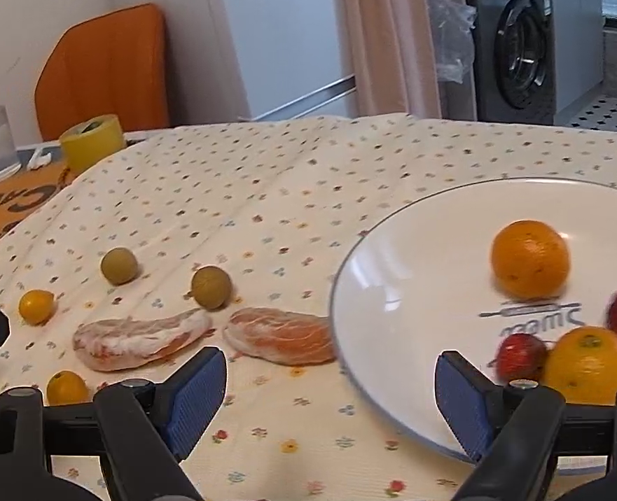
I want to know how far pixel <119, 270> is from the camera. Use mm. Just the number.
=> 358
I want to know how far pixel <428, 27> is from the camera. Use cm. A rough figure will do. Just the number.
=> 124
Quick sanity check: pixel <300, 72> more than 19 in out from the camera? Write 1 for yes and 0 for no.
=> 1
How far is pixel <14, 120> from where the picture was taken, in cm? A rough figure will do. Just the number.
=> 121
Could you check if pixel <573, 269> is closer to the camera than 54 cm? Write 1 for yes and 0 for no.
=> 1
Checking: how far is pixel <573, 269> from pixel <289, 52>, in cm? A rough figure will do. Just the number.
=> 96
